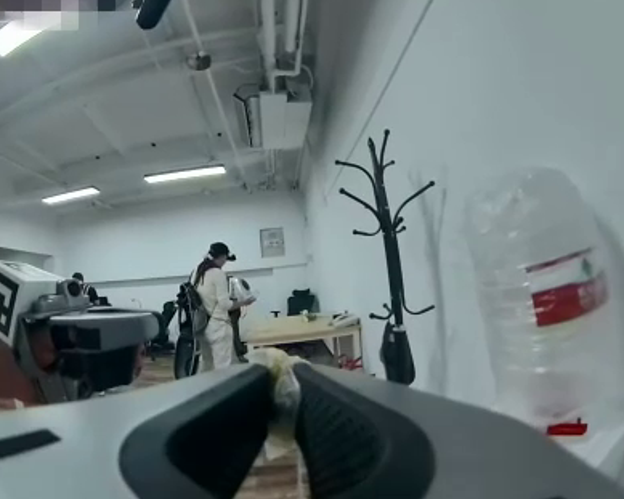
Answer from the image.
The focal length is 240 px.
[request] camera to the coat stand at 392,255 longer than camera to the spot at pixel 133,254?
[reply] No.
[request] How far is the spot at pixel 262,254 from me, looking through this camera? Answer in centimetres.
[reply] The range from the camera to the spot at pixel 262,254 is 456.9 centimetres.
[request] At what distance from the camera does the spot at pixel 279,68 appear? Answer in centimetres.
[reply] Relative to the camera, the spot at pixel 279,68 sits at a depth of 165.6 centimetres.
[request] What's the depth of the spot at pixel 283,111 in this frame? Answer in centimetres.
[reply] The distance between the lens and the spot at pixel 283,111 is 223.3 centimetres.
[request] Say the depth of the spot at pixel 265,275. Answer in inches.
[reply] The distance between the lens and the spot at pixel 265,275 is 180.5 inches.
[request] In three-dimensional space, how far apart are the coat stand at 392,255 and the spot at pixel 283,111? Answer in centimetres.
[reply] The segment joining the coat stand at 392,255 and the spot at pixel 283,111 has a length of 201.8 centimetres.
